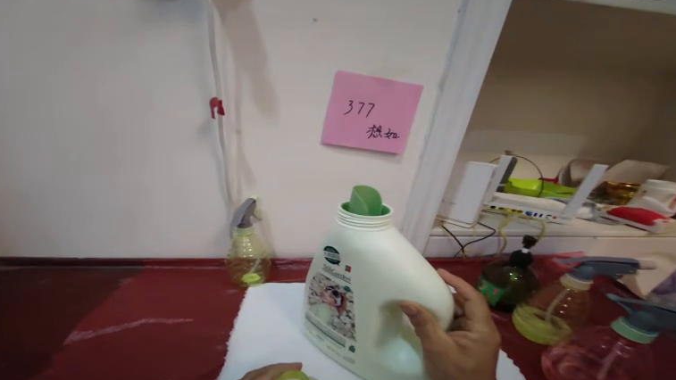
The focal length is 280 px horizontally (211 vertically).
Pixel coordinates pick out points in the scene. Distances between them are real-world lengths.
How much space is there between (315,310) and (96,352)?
0.964 feet

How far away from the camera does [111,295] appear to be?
0.441 metres

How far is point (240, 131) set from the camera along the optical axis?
449mm

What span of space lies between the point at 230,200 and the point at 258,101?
0.724 feet

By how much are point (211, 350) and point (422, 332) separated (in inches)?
10.97

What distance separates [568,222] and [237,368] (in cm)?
80.4

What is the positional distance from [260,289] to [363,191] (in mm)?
331

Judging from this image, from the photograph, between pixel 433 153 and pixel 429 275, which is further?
pixel 433 153

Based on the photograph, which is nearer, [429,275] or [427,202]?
[429,275]

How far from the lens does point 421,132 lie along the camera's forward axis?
48.1 cm

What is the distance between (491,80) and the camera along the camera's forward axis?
40.46 inches

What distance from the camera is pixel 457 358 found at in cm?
22.4

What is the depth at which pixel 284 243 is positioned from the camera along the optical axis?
21.25 inches

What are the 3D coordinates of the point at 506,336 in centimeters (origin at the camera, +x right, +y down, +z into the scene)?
(25.3, 29.3, 40.8)

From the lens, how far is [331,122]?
1.500 feet

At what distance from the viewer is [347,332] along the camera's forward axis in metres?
0.301

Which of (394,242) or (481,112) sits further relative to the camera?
(481,112)

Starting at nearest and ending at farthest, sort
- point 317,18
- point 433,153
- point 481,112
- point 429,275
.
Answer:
point 429,275
point 317,18
point 433,153
point 481,112

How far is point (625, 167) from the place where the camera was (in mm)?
935

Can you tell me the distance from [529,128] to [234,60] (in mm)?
1016

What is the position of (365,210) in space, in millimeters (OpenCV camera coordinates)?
(27, 27, 274)

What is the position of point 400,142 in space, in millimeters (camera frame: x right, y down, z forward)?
(104, -102, 484)

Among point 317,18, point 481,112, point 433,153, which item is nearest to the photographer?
point 317,18
